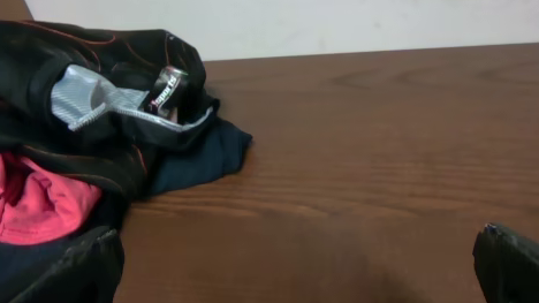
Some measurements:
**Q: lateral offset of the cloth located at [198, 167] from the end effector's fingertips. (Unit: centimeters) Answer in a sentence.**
To be in line with the cloth located at [198, 167], the fingertips should slide 10.0 cm to the left.

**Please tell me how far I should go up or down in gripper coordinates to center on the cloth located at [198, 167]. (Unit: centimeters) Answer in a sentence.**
The up/down offset of the cloth located at [198, 167] from the tool axis, in the tool frame, is 13.9 cm down.

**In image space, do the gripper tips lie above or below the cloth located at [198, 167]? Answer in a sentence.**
In the image, the gripper tips are below the cloth located at [198, 167].

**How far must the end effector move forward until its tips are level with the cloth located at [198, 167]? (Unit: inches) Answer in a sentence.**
The cloth located at [198, 167] lies ahead of the gripper tips, along the gripper axis, by 9.3 in.

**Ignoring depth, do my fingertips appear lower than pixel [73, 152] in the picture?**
Yes.

